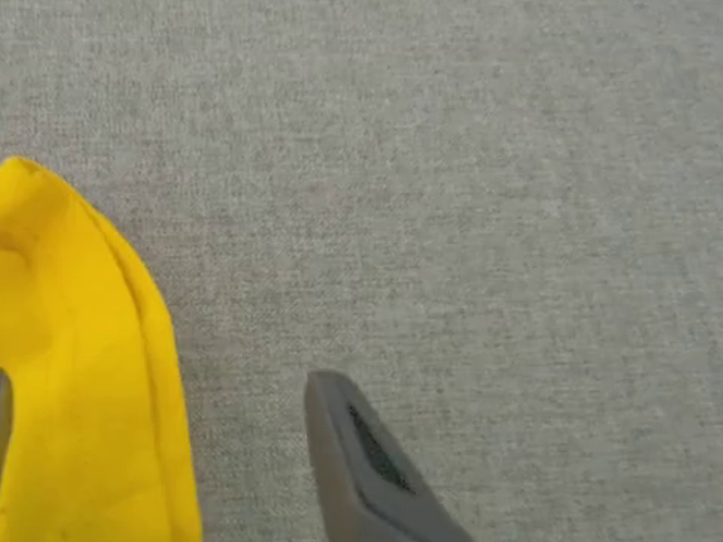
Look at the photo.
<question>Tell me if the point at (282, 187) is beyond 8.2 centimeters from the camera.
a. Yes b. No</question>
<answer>a</answer>
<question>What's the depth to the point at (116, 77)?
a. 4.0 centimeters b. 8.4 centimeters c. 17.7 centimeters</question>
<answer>c</answer>
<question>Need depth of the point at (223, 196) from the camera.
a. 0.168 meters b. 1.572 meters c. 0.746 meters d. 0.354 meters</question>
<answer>a</answer>
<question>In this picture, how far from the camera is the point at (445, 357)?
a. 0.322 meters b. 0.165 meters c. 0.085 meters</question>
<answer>b</answer>
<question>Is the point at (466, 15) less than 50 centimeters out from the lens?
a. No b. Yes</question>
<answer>b</answer>
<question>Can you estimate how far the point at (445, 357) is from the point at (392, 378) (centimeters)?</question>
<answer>1.3 centimeters</answer>
